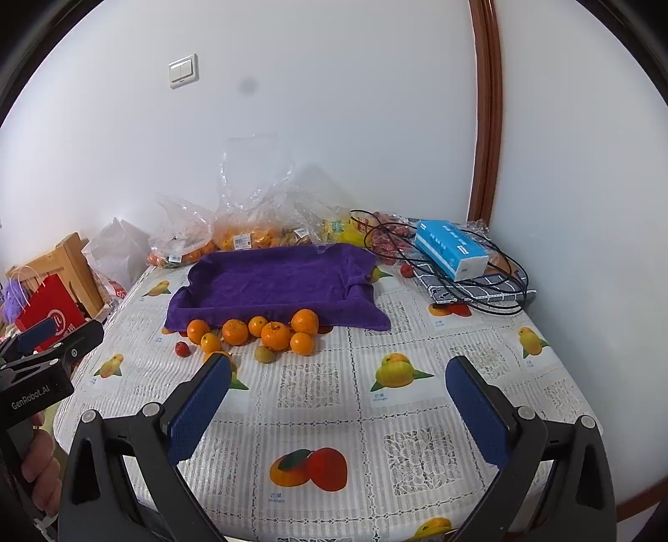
Question: Give me the depth of the spot at <257, 385>. In mm, please. Reply in plain English.
Answer: Roughly 311 mm.

Question: Give me the depth of the spot at <284, 421>. In mm, please. Reply in plain English.
Answer: Roughly 269 mm.

Question: Give me the depth of the spot at <548, 292>. In mm, please. Reply in plain English.
Answer: Roughly 416 mm.

Question: Give me the depth of the spot at <273, 74>. In mm, please. Reply in plain English.
Answer: Roughly 461 mm.

Question: Give me the depth of the spot at <338, 245>. In mm, please. Reply in plain English.
Answer: Roughly 556 mm.

Question: Give me the depth of the spot at <510, 145>. In mm, please. Reply in plain English.
Answer: Roughly 477 mm.

